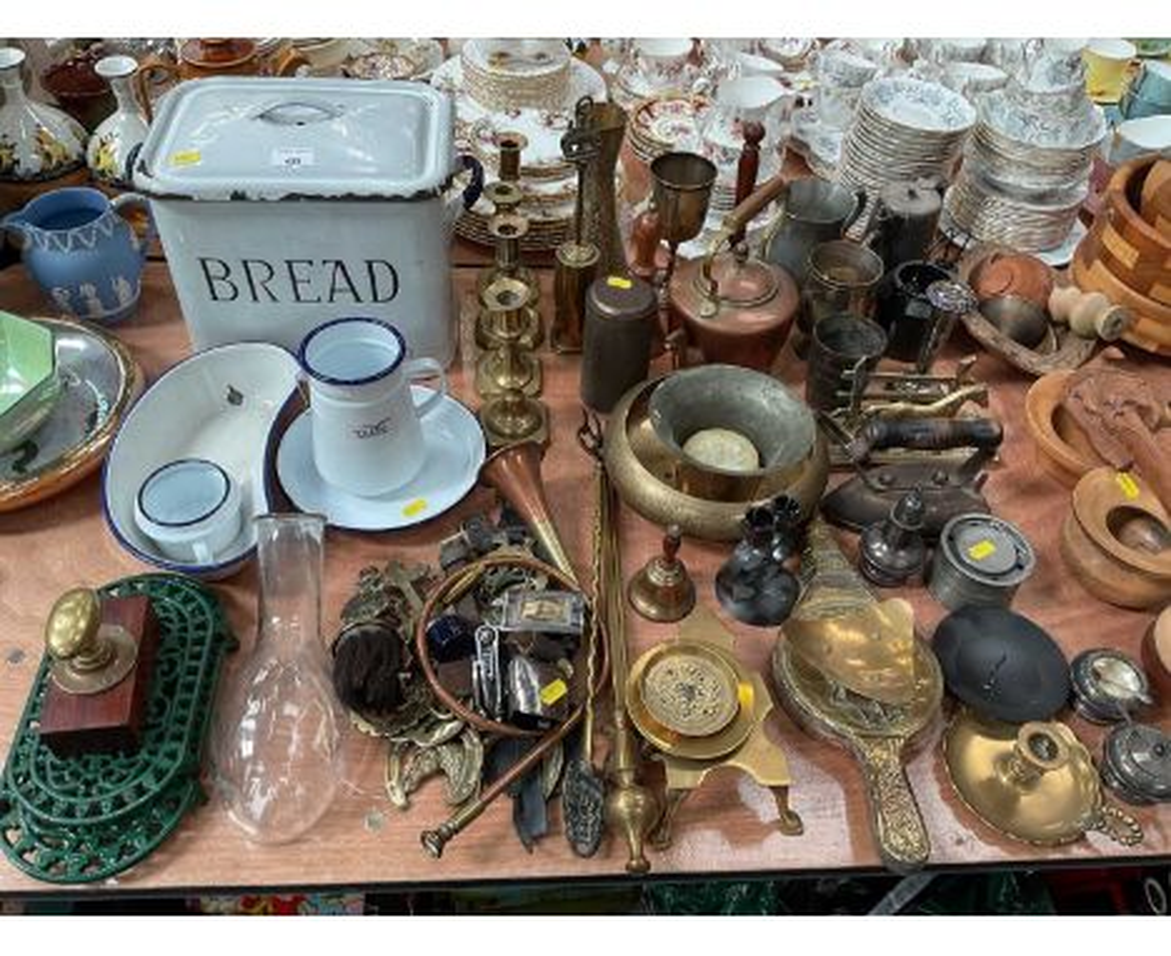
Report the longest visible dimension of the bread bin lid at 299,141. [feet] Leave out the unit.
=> 1.0
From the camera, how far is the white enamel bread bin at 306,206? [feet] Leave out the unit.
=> 4.8
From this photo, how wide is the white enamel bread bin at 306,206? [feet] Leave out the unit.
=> 1.1
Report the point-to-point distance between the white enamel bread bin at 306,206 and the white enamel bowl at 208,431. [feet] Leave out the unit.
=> 0.9
